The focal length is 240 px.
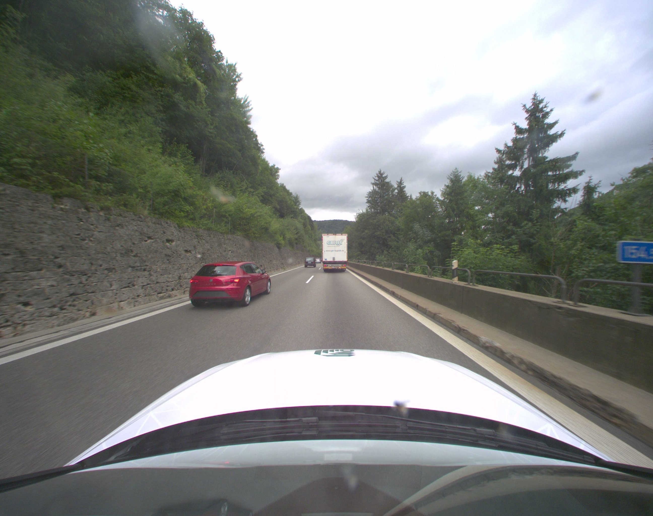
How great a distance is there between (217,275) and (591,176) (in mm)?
19024

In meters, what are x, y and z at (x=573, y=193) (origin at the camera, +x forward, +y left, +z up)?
(13.80, -13.66, 3.49)

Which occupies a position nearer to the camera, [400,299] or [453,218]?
[400,299]

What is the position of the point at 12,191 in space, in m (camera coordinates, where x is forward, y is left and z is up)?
(5.23, 6.83, 1.36)

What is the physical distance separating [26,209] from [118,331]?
3.41 meters

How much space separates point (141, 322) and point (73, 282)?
6.13 ft

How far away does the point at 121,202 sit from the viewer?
8.21 metres

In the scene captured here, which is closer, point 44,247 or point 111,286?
point 44,247

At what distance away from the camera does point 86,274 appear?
20.8ft

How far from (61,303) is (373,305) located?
779 cm

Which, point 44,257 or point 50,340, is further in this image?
point 44,257

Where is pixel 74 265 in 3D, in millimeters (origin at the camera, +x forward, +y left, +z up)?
(6092, 6386, -211)

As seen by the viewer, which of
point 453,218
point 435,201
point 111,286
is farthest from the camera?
point 435,201

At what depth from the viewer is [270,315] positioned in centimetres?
647

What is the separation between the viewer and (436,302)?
7476 mm

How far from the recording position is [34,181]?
599 cm

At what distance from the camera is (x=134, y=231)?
8.33 meters

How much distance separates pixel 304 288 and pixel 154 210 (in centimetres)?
721

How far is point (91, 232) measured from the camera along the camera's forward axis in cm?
678

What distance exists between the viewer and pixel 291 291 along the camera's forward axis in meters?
10.9

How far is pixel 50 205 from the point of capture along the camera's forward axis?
5897mm

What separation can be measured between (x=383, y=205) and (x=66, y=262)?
5002cm

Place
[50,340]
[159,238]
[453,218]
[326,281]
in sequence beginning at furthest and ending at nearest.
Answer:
[453,218] > [326,281] > [159,238] > [50,340]
